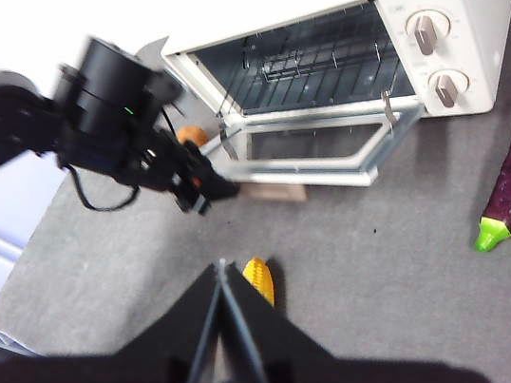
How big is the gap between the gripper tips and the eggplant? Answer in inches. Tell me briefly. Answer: Measured at the fingertips, my distance to the eggplant is 14 inches.
